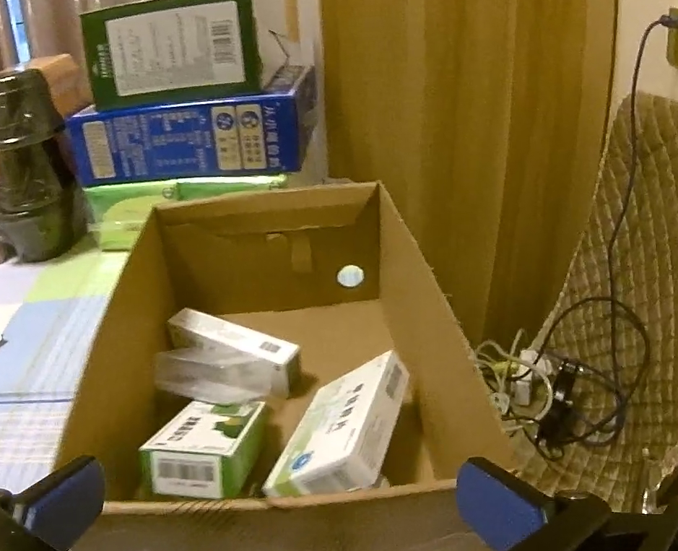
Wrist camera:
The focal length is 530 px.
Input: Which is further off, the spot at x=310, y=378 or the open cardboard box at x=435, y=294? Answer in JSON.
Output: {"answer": "spot at x=310, y=378"}
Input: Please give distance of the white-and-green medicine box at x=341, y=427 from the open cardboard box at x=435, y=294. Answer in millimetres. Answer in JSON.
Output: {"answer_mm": 101}
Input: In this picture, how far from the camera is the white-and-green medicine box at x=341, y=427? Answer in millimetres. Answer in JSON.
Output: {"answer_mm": 325}
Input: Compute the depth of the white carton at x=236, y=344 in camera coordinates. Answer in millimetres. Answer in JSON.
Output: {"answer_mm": 434}
